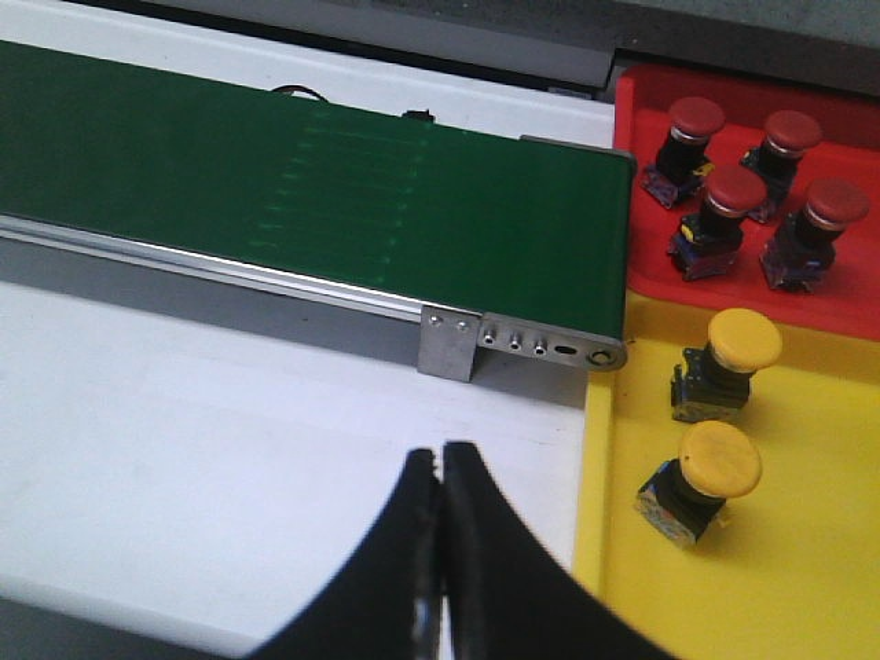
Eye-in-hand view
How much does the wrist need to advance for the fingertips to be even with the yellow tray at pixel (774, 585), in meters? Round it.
Looks like 0.19 m.
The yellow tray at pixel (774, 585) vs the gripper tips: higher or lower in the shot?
In the shot, the yellow tray at pixel (774, 585) appears lower than the gripper tips.
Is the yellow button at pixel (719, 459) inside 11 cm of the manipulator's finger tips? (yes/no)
No
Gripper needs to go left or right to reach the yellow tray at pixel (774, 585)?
For the yellow tray at pixel (774, 585), it's right.
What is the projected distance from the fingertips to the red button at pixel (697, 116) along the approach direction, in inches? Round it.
Still 15 in.
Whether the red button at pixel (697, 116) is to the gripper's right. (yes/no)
Yes
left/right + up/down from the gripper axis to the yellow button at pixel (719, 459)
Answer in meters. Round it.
Shift 0.13 m right and 0.10 m down.
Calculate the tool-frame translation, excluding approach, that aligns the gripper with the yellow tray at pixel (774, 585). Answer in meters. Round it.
Go 0.17 m right and 0.19 m down.
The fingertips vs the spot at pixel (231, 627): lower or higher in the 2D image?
The fingertips are higher in the 2D image.
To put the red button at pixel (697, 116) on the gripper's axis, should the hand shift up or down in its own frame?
You'd move up.
